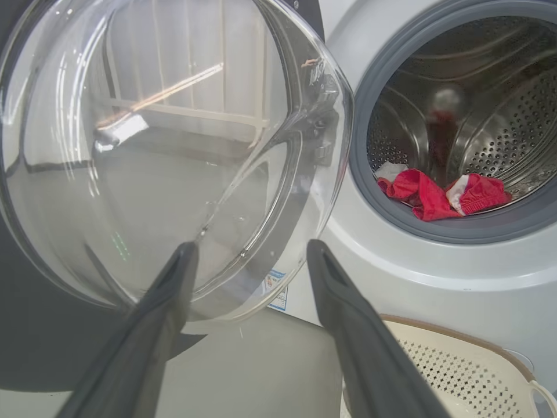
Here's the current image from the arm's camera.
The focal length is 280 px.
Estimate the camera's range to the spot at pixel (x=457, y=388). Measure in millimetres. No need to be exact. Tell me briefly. Seen from the camera, the spot at pixel (x=457, y=388) lies at a depth of 546 millimeters.
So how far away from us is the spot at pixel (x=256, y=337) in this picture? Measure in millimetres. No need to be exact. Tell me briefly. In camera coordinates, the spot at pixel (x=256, y=337) has a depth of 640 millimeters.
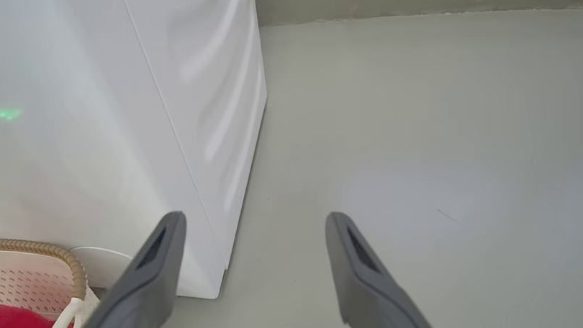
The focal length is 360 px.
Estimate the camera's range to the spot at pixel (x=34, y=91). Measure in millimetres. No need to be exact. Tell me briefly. Seen from the camera, the spot at pixel (x=34, y=91) lies at a depth of 206 millimeters.
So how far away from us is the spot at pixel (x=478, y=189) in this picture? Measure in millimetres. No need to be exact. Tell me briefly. In camera coordinates, the spot at pixel (x=478, y=189) has a depth of 560 millimeters.
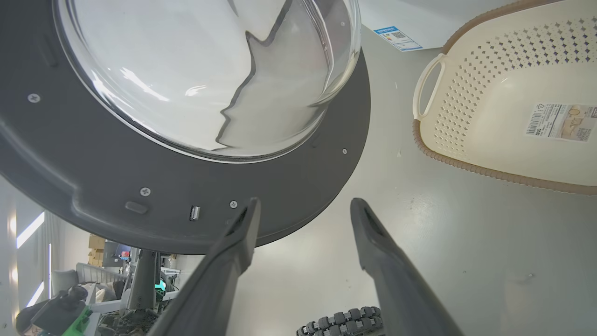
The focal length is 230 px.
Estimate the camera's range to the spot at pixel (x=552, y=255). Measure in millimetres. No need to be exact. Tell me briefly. Seen from the camera, the spot at pixel (x=552, y=255) lies at a depth of 346 millimeters.
